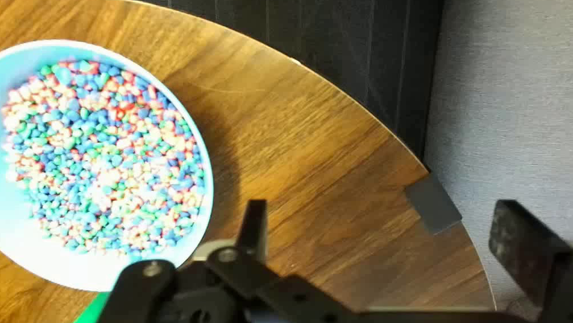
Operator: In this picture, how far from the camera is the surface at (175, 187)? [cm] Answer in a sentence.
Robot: The camera sees the surface at (175, 187) at a depth of 30.1 centimeters.
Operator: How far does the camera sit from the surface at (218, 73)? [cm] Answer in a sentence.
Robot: From the viewpoint of this photo, the surface at (218, 73) is 31.5 centimeters away.
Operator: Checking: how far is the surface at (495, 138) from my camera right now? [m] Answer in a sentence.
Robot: The distance between the lens and the surface at (495, 138) is 0.693 meters.
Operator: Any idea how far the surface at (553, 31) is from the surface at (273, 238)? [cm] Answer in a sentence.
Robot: The surface at (553, 31) and the surface at (273, 238) are 55.9 centimeters apart.
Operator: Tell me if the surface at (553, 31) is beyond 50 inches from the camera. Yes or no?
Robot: no
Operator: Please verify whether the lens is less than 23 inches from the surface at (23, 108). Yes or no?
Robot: yes
